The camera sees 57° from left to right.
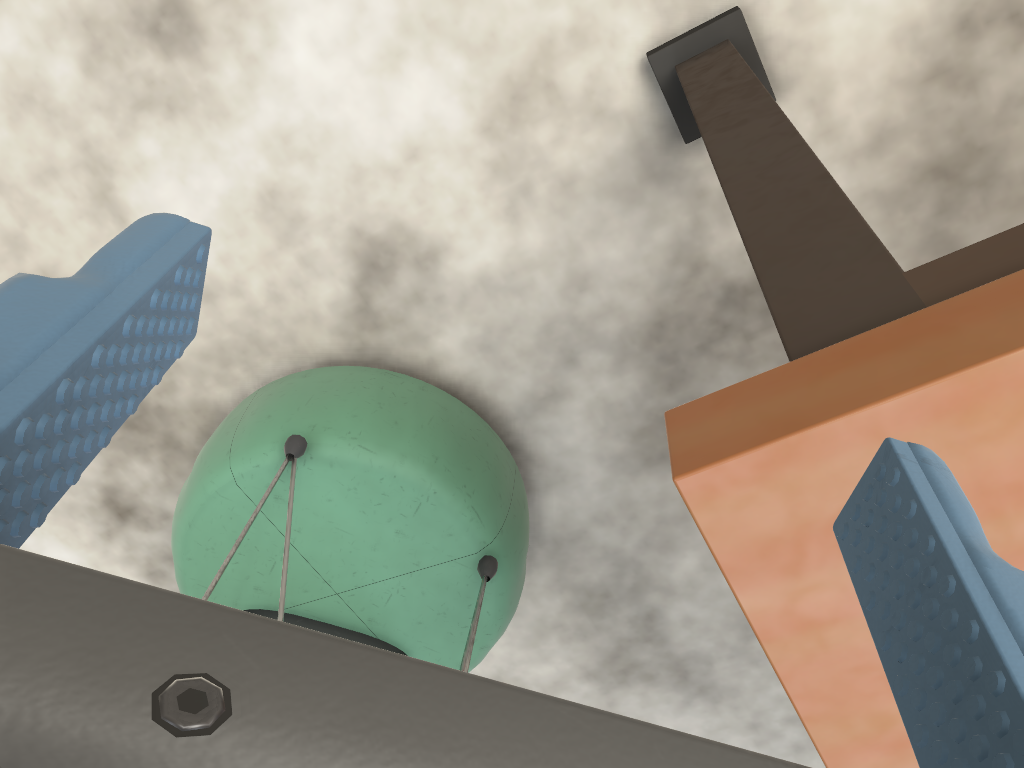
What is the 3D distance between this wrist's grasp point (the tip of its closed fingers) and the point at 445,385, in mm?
1271

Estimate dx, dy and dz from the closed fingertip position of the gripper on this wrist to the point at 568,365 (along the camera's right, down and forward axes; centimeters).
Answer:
(7.9, -2.8, 123.4)

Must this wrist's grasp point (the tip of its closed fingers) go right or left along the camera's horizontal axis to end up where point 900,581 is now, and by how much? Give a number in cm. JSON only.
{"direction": "right", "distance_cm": 5.1}

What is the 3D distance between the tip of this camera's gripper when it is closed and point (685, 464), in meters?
0.280

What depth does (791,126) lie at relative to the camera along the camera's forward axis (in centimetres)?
75.4

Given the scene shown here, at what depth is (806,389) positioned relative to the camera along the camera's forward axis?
1.386ft

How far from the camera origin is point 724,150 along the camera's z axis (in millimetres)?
787

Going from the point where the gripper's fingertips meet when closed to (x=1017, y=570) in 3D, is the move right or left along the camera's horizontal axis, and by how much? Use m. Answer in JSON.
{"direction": "right", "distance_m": 0.063}

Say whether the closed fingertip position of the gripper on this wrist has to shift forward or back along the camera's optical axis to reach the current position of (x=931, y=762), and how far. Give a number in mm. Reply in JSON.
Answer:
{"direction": "back", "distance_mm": 36}

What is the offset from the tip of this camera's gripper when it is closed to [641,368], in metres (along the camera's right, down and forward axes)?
(0.186, -0.023, 1.227)

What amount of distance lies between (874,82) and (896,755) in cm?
91.4

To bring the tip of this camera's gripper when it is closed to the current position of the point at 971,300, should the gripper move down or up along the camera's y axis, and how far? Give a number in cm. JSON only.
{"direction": "up", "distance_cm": 3.7}

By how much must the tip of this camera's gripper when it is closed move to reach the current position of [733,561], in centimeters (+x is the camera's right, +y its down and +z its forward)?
(9.8, 8.2, 28.3)

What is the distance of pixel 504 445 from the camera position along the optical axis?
143.9 centimetres

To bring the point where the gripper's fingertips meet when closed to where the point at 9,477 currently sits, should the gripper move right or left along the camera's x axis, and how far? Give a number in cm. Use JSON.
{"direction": "left", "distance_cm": 5.7}

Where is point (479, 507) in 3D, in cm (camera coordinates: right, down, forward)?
(-4.5, 17.0, 128.9)

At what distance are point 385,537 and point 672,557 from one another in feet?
1.678

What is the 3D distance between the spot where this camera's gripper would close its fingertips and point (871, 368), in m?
0.301

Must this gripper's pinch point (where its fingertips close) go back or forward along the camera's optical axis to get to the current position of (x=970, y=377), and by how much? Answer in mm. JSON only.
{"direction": "forward", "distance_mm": 228}

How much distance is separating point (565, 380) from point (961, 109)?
630 millimetres
